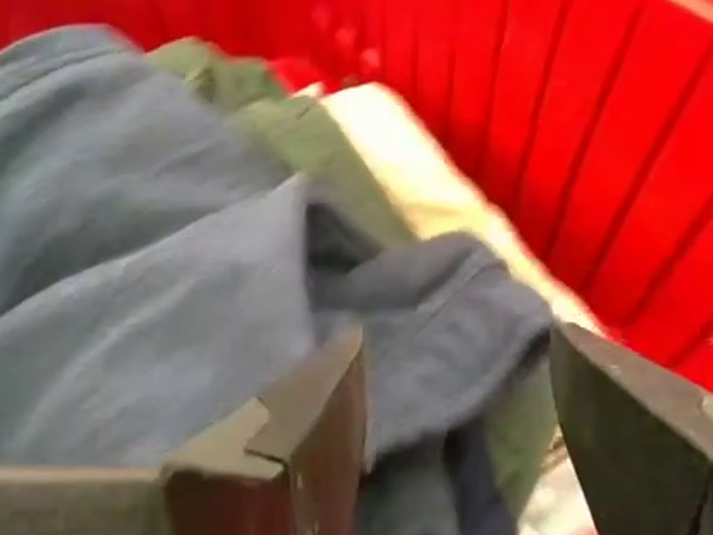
Q1. What distance separates the spot at (613,201) from the camera? Measure in inches.
A1. 10.5 inches.

Q2. What distance separates the spot at (513,200) from the camera? Measure in inches.
A2. 13.2 inches.

Q3. What distance separates the spot at (135,271) from the camera? Measure in inches.
A3. 7.2 inches.

